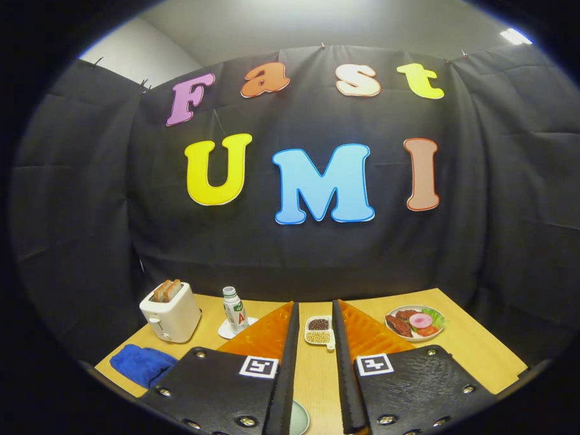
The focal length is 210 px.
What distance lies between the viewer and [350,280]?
681mm

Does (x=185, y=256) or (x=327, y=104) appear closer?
(x=327, y=104)

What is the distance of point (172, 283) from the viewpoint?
47.7 centimetres

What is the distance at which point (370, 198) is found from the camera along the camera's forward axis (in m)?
0.635

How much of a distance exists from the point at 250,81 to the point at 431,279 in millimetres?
1166

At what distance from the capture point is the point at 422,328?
42.9cm

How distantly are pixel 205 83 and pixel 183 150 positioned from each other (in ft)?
1.168

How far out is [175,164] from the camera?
2.241 ft

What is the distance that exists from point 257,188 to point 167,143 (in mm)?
465

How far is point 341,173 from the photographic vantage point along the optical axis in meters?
0.631

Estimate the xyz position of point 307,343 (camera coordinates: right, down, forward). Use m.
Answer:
(0.036, 0.408, 0.479)

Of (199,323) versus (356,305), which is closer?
(199,323)

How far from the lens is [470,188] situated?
0.588 meters

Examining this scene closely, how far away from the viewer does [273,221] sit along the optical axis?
67.5 cm

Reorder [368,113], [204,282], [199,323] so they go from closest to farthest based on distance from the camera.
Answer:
[199,323], [368,113], [204,282]

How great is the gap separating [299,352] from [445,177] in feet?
2.741

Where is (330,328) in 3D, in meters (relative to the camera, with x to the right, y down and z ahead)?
(0.108, 0.385, 0.525)
